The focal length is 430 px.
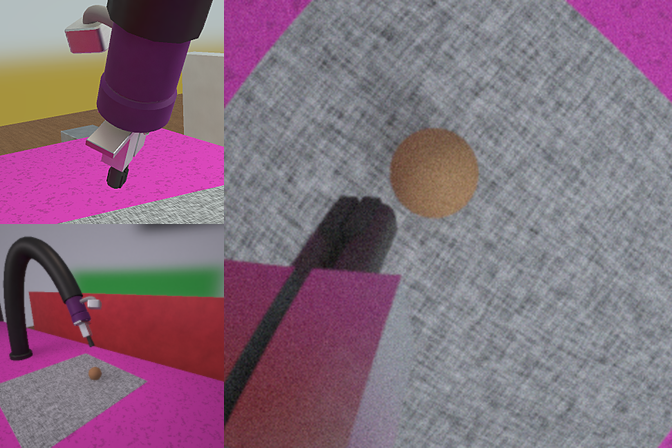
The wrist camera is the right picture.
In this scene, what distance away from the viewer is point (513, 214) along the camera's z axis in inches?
9.29

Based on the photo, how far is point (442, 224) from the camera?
0.757 ft

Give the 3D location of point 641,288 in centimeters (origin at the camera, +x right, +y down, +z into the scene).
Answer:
(12.2, 4.3, 25.5)

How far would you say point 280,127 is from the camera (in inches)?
8.34

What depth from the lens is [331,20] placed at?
8.19 inches

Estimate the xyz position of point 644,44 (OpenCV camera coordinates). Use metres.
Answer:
(0.122, -0.113, 0.236)

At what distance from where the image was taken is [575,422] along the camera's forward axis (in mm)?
260

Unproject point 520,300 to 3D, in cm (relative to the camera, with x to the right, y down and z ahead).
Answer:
(4.1, 4.4, 24.3)

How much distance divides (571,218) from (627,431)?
0.17 metres

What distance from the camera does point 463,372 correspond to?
243 mm

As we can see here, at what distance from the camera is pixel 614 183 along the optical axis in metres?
0.24

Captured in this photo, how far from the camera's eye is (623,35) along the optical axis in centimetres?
23.3

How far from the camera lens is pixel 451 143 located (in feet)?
0.62
